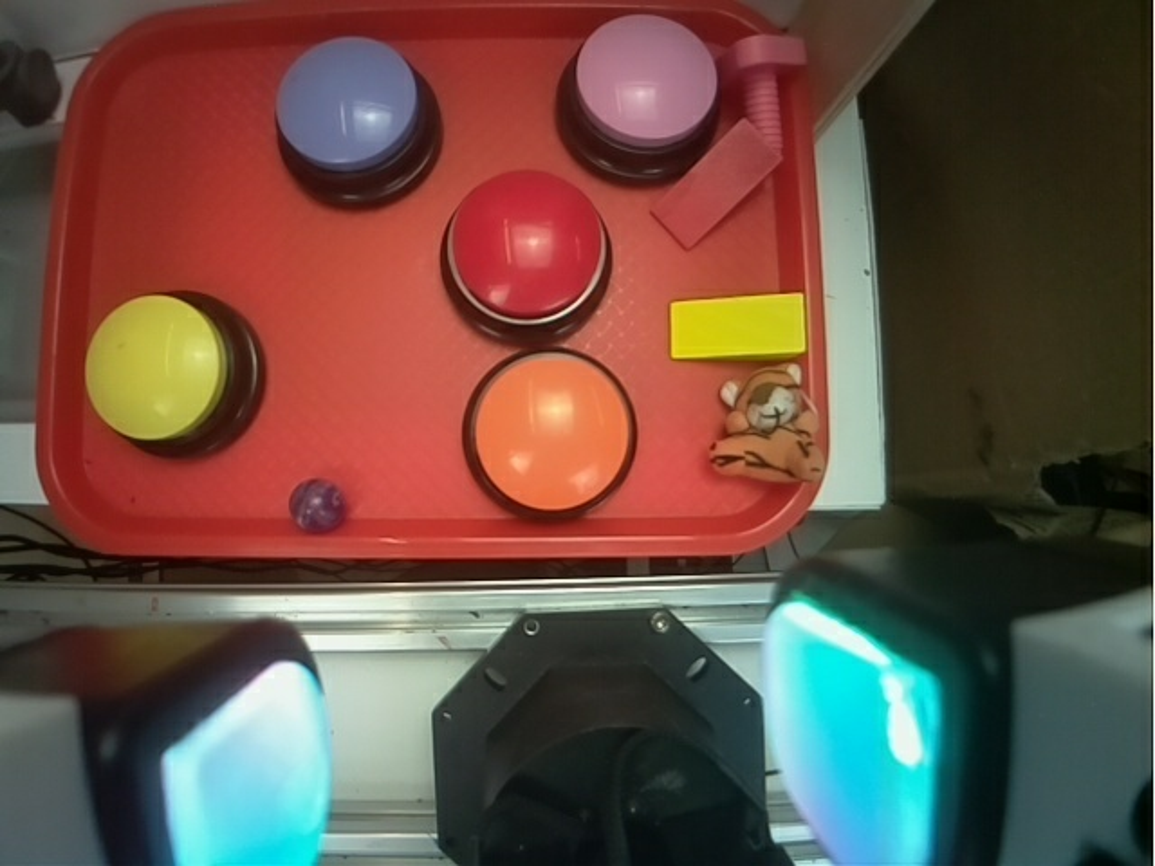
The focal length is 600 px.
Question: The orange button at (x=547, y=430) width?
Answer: 8.3 cm

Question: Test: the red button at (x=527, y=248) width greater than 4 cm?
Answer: yes

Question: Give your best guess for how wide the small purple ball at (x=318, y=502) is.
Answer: 2.6 cm

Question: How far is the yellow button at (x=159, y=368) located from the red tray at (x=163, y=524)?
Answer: 8.4 cm

